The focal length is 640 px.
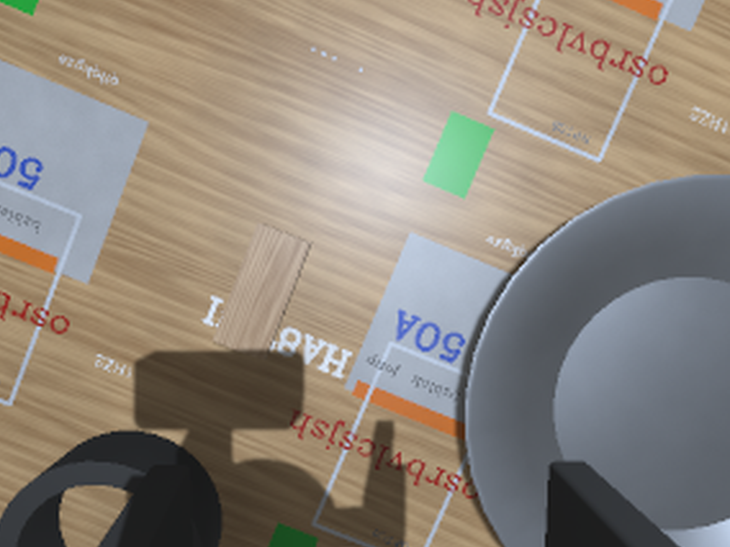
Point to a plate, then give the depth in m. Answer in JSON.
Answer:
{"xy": [713, 386], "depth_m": 0.337}

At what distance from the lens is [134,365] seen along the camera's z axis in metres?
0.327

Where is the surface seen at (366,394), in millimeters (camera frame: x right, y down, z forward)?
(1, 64, 333)

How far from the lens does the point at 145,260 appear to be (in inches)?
12.78

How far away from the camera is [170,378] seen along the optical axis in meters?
0.328

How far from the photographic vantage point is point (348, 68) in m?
0.325

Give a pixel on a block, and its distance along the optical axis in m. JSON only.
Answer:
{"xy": [260, 291], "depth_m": 0.310}

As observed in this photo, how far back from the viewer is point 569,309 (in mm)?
327

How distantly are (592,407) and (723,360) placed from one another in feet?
0.234

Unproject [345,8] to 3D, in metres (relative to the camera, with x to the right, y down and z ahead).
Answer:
(-0.010, -0.130, 0.324)

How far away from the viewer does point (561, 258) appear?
0.316 metres

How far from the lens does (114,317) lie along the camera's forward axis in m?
0.325

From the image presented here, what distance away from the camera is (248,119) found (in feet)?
1.063
